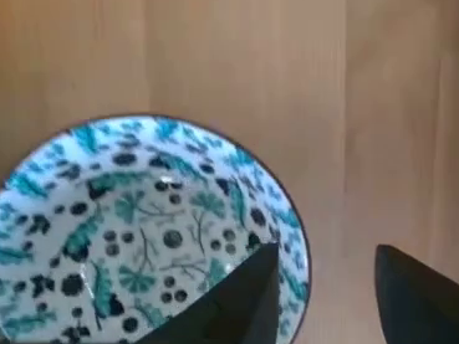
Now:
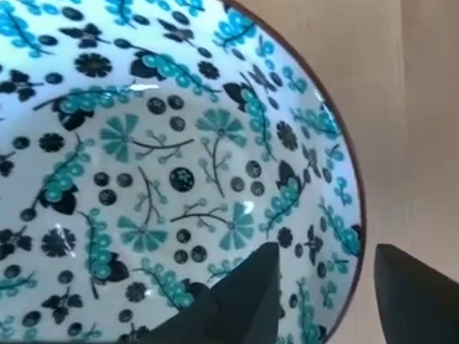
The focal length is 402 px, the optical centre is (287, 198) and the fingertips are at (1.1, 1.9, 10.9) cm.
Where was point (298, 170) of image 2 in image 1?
[263, 240]
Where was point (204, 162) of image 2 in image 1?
[191, 226]
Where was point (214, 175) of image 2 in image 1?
[198, 237]
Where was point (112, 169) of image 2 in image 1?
[119, 229]
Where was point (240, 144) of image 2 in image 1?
[221, 217]
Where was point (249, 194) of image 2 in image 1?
[224, 252]
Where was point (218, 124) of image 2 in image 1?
[206, 202]
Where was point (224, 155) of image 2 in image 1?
[207, 223]
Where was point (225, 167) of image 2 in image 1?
[207, 231]
